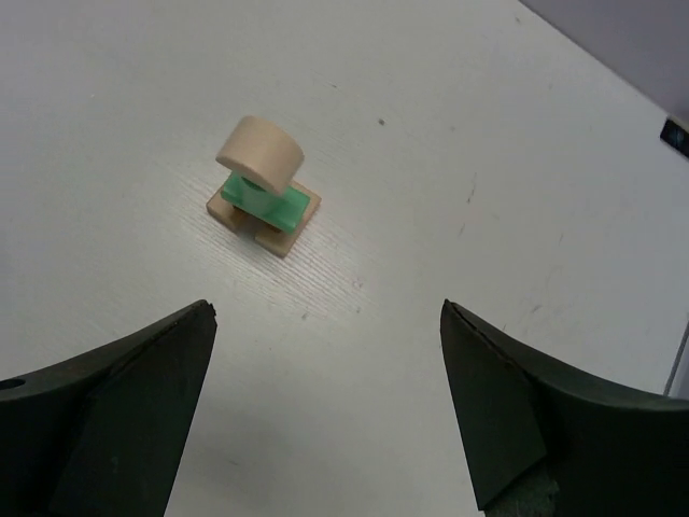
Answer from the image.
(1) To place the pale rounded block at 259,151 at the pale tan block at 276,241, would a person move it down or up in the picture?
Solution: down
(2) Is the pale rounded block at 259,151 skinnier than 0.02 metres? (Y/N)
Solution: N
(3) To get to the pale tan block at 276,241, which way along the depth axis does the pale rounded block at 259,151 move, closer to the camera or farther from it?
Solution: farther
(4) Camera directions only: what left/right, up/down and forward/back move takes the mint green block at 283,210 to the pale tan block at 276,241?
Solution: left by 0.012 metres / down by 0.021 metres / forward by 0.042 metres
